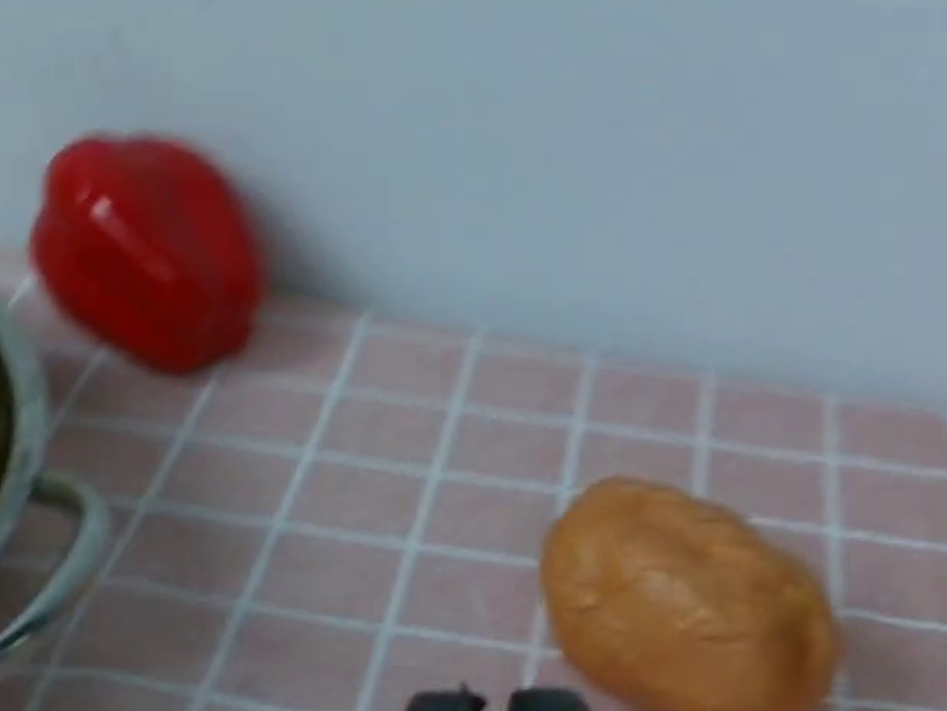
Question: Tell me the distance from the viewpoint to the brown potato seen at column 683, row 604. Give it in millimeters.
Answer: About 351 mm.

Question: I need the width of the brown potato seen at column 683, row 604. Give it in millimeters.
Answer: Somewhere near 58 mm.

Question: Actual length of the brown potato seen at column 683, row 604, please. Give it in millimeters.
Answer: Roughly 86 mm.

